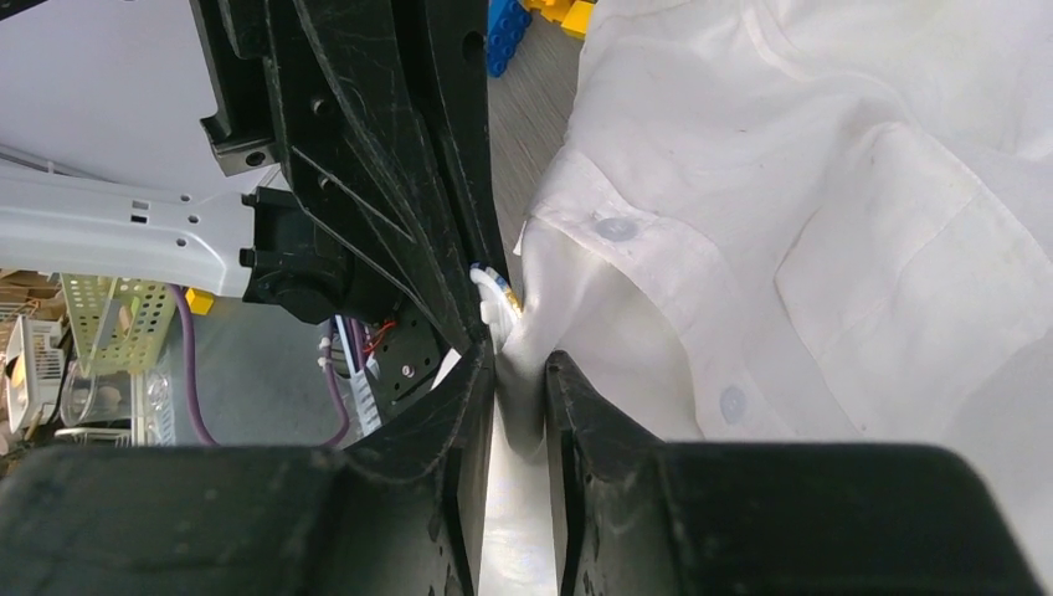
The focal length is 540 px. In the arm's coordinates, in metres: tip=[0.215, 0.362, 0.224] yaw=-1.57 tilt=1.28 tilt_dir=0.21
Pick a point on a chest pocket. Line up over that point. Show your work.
Chest pocket: at (888, 237)
Going straight down, the gripper lands at: (518, 360)
Offset right in the picture ≈ 0.097 m
Offset up in the picture ≈ 0.083 m
Picture right, in the arm's axes = (cos(yaw), sin(yaw)) = (cos(-1.57), sin(-1.57)) = (0.001, -1.000)
Picture up, in the arm's axes = (-sin(yaw), cos(yaw)) = (1.000, 0.001)
Move = offset right × picture right + offset up × picture up = 0.097 × (0.001, -1.000) + 0.083 × (1.000, 0.001) = (0.083, -0.097) m
Goal = tip + move = (0.215, 0.362) + (0.083, -0.097) = (0.298, 0.265) m
Length of the move = √(0.083² + (-0.097)²) = 0.128 m
Lined up to begin with (within 0.02 m)? 0.128 ≥ 0.02, so no
